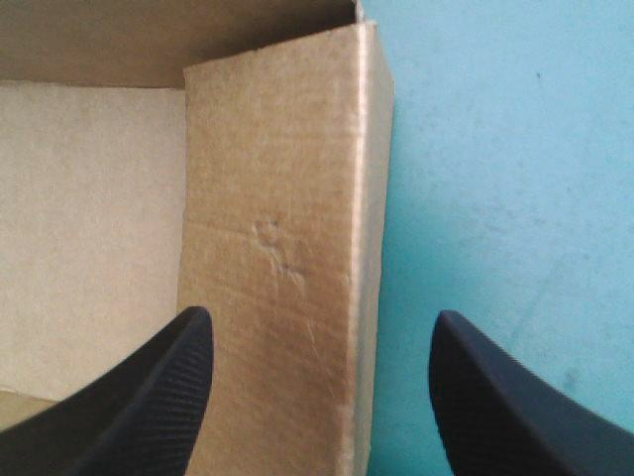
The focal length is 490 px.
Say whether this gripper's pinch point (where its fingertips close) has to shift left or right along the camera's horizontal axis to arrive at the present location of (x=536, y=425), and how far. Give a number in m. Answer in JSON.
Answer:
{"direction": "right", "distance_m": 0.031}

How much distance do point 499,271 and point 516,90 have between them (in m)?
0.086

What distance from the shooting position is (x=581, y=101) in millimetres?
227

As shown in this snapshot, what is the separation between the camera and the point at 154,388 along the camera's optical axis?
8.4 centimetres

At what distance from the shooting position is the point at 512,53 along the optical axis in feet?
0.764

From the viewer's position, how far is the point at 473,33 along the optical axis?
9.31 inches

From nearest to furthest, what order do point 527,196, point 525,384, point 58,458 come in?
point 58,458 → point 525,384 → point 527,196

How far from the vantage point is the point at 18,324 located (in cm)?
28.3

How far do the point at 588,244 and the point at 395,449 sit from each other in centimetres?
13.5

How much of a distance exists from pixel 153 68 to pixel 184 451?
0.180 m

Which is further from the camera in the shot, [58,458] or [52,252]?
[52,252]

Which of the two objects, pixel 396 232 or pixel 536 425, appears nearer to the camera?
pixel 536 425

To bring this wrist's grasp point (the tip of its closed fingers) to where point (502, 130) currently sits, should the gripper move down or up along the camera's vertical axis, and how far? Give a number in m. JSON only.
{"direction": "up", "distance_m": 0.072}

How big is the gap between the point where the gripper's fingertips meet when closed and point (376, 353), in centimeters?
13.3

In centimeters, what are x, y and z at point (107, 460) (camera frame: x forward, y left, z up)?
(6.5, 2.7, -3.2)

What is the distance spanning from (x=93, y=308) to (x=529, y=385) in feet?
0.814

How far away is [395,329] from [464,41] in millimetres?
145

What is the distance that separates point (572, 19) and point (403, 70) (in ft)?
0.257

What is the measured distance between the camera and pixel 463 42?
0.237m

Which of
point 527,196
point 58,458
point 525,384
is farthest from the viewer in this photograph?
point 527,196

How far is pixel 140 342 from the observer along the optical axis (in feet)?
0.878

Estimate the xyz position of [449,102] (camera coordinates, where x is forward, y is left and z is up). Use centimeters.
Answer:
(23.9, -6.5, 5.5)

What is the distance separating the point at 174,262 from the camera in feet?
0.866

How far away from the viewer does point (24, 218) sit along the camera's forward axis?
11.08 inches

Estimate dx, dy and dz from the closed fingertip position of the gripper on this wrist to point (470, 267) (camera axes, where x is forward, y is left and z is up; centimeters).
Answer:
(11.5, -7.3, 0.7)

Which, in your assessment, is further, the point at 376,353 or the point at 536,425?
the point at 376,353

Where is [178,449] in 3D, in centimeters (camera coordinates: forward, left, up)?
(9.9, 2.7, -4.7)
